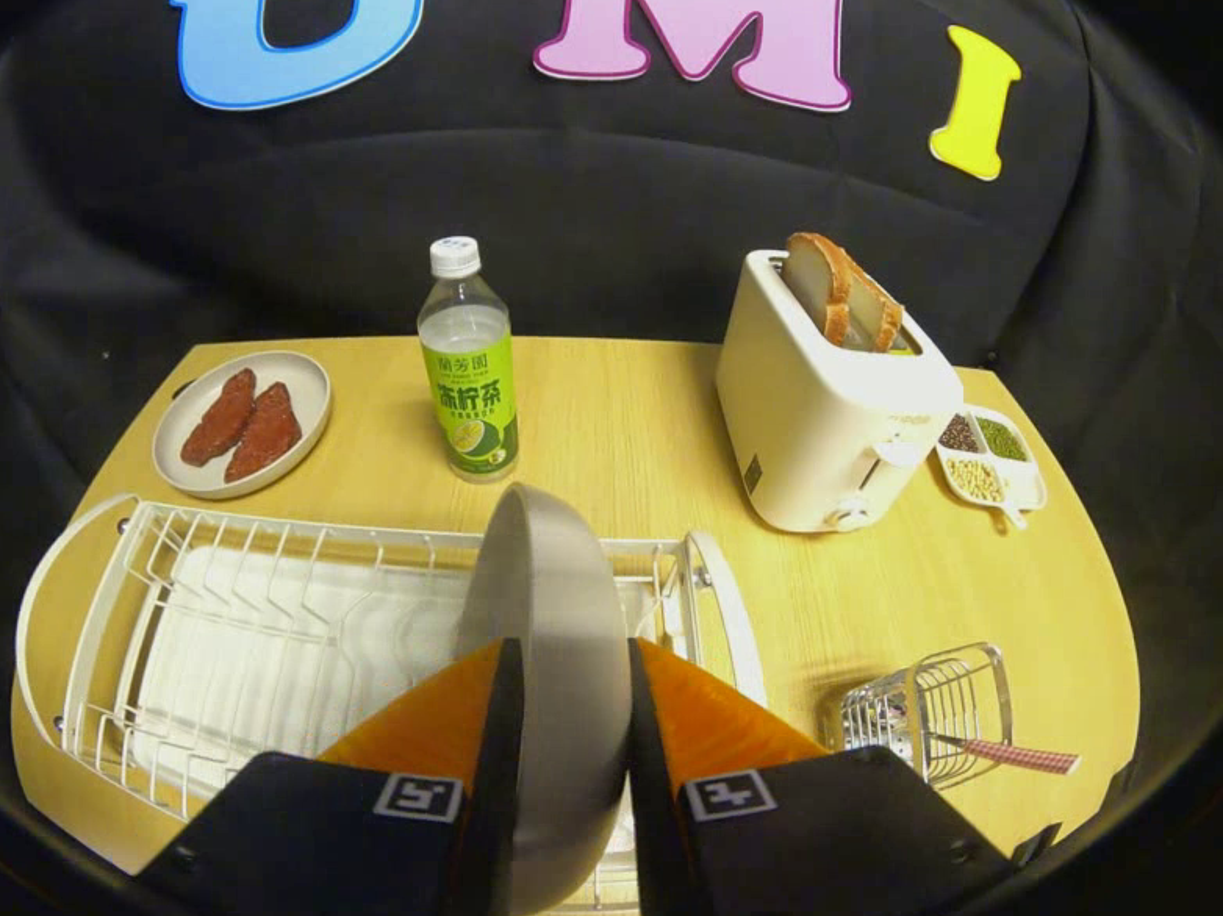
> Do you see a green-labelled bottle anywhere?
yes
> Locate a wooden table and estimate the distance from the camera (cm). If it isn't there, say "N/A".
(643, 424), 44.4 cm
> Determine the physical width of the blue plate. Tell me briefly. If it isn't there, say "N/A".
N/A
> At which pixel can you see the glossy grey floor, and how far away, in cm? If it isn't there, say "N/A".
N/A
